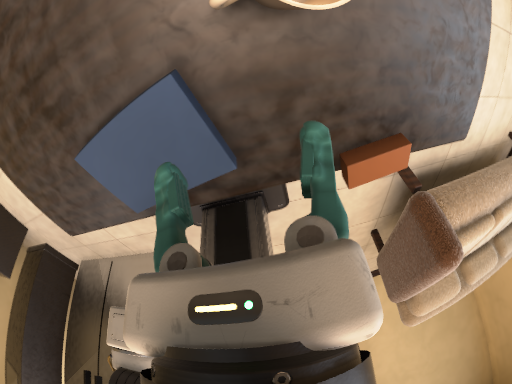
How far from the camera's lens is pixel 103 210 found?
14.60 inches

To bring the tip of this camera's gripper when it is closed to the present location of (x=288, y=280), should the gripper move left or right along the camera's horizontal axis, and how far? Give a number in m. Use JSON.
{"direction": "right", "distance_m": 0.018}

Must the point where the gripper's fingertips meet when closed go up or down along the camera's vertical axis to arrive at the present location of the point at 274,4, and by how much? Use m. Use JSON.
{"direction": "up", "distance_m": 0.133}

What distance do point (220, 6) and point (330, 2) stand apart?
85 millimetres

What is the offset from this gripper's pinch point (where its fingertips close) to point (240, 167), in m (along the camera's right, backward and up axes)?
(-0.014, -0.207, 0.017)

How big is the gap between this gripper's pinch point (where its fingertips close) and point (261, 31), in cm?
16.7

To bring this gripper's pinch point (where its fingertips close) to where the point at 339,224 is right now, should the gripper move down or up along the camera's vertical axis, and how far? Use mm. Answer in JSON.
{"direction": "down", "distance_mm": 34}

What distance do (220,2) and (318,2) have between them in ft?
0.277

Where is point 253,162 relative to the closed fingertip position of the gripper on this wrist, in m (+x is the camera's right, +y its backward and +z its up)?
(0.006, -0.202, 0.024)

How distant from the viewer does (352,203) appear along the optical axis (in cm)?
124.4

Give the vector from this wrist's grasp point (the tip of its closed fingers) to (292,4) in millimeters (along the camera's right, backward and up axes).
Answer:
(35, 23, 104)

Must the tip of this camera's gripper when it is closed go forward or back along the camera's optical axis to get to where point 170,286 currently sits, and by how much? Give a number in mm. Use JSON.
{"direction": "back", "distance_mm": 71}

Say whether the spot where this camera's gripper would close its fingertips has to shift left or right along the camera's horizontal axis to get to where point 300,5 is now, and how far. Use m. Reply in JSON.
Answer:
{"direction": "right", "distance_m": 0.040}

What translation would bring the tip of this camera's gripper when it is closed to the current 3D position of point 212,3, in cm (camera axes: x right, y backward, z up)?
(-2.2, 1.5, 11.8)

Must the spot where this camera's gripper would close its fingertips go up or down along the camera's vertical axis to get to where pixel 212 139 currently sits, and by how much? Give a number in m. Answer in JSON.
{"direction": "up", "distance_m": 0.045}

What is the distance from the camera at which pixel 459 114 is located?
258 millimetres

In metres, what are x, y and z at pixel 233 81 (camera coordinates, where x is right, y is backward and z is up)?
(-0.027, -0.224, 0.133)

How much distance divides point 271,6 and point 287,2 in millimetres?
66

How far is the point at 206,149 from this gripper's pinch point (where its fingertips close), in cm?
15.8

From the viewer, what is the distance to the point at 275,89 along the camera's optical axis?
0.237 meters
